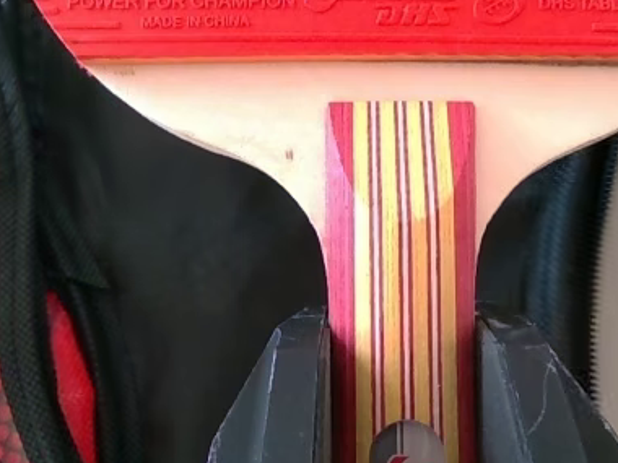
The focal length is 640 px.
Q: Which has the lower depth value, the spot at column 576, row 361 or the spot at column 587, row 86?
[A] the spot at column 587, row 86
[B] the spot at column 576, row 361
A: A
Q: Give the 3D distance separating the spot at column 435, row 328 and the spot at column 330, row 108.
[A] 22.6 cm
[B] 6.9 cm
[C] 3.8 cm
[D] 12.5 cm
A: C
Q: Camera distance of the spot at column 330, row 108?
[A] 10.2 cm
[B] 4.7 cm
A: A
Q: Estimate the distance that separates the spot at column 576, row 361 and the spot at column 378, row 311.
[A] 15.7 cm
[B] 31.1 cm
[C] 8.0 cm
[D] 61.3 cm
A: C
